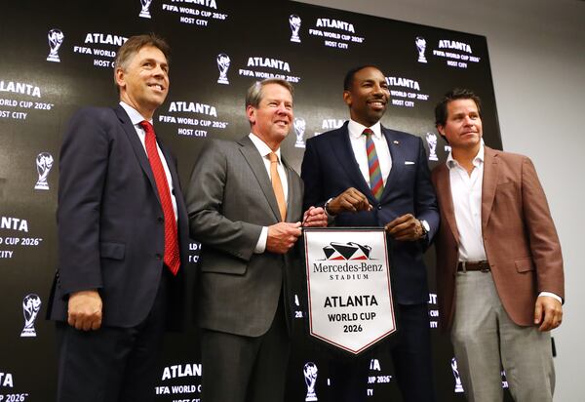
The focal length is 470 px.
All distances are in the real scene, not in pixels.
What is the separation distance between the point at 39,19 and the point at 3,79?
1.67 feet

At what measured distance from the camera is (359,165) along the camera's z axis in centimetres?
229

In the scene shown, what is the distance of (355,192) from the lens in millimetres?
2041

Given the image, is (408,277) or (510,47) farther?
(510,47)

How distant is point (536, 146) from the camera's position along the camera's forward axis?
445 centimetres

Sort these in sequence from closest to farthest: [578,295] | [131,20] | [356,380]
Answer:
[356,380] → [131,20] → [578,295]

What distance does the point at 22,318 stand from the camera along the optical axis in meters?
2.82

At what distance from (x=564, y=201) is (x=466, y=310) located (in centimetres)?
286

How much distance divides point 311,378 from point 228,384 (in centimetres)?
160

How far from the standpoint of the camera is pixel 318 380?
3.26 m

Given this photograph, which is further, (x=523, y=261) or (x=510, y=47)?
(x=510, y=47)

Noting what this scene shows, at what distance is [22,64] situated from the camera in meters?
3.11

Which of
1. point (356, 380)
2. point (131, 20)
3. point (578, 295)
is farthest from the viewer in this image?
point (578, 295)

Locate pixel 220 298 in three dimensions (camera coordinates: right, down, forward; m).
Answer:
(-0.29, 0.39, 1.87)

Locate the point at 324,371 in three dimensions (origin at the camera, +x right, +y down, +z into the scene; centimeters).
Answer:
(22, 120, 329)

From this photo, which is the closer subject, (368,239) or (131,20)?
(368,239)

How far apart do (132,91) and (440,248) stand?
1.63 metres

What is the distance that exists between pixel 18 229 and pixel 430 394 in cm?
256

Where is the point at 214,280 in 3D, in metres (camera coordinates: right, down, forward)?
(-0.32, 0.32, 1.91)

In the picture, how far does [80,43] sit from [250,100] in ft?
5.59

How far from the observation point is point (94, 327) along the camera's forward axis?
153 cm

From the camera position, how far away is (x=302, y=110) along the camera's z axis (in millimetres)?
3701

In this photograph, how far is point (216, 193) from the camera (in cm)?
200
